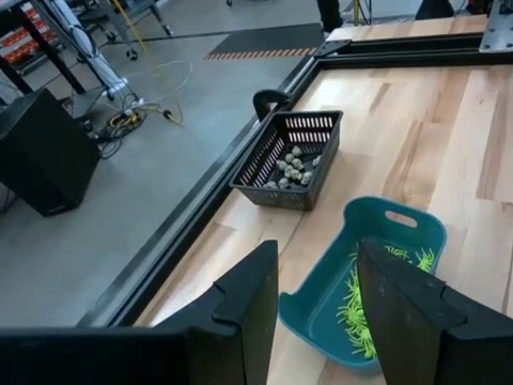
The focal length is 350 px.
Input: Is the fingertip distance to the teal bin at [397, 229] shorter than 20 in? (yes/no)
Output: yes
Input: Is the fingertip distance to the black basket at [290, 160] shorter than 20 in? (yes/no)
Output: yes
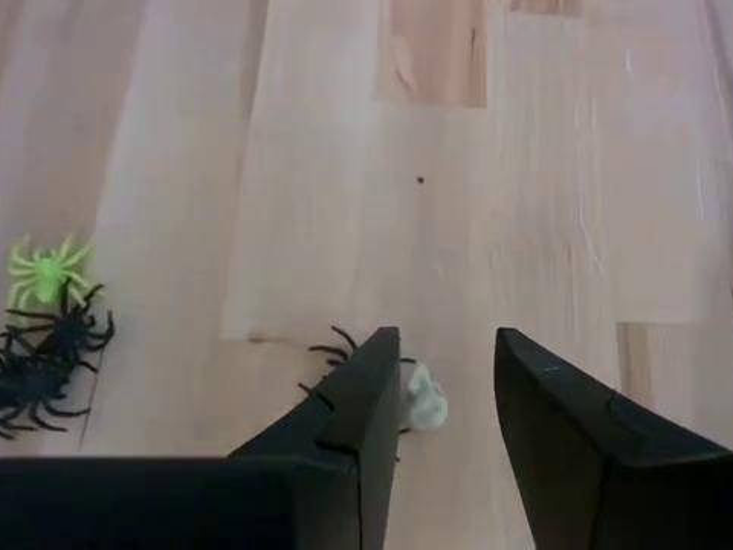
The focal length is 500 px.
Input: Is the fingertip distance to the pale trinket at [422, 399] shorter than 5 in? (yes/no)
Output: yes
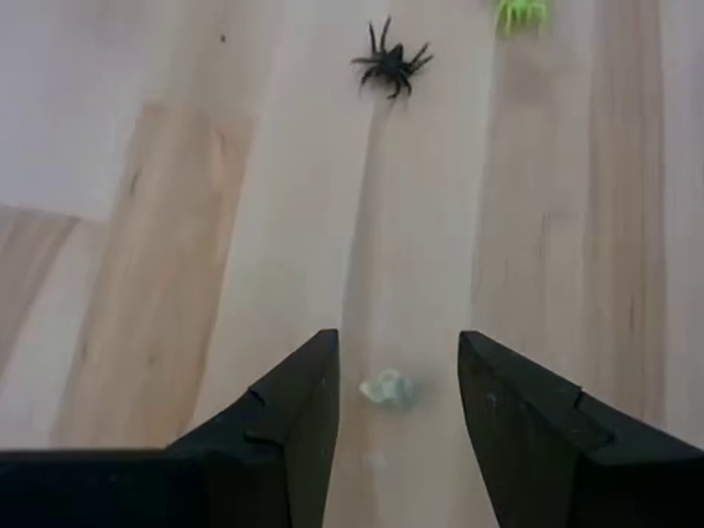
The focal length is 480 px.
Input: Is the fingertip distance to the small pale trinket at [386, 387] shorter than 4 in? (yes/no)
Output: yes
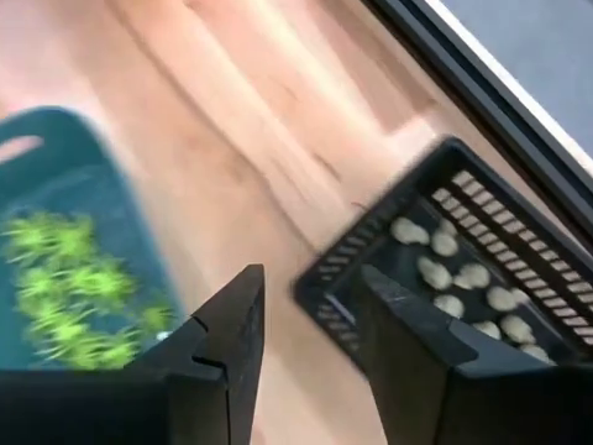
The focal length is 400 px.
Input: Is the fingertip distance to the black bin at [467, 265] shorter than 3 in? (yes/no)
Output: no
